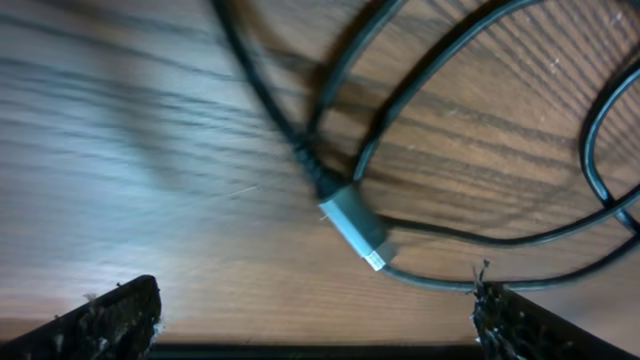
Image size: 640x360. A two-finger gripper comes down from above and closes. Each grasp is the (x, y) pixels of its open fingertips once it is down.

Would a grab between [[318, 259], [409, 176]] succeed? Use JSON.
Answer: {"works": true}

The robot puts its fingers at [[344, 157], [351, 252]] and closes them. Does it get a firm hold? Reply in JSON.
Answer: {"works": false, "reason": "slips"}

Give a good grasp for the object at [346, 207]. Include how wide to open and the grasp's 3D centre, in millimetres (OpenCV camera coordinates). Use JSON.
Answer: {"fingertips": [[323, 239], [393, 195]], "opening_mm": 34, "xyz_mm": [15, 15, 132]}

